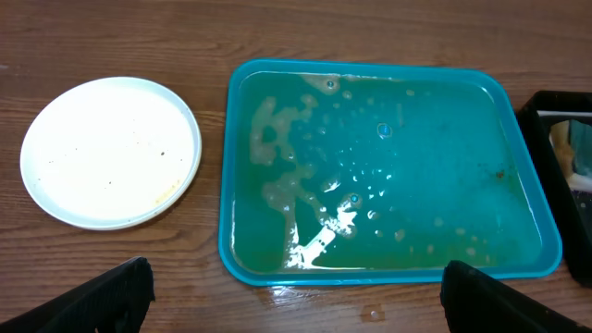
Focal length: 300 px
camera proximity the tray located at 235,259 vs the desk located at 371,27: The tray
the surface at 231,161 depth from viewpoint: 37.1 cm
sensor-to-surface at 168,184 distance: 35.0 cm
depth to the surface at 192,42: 44.9 cm
camera proximity the surface at 184,68 vs the surface at 163,265: The surface at 163,265
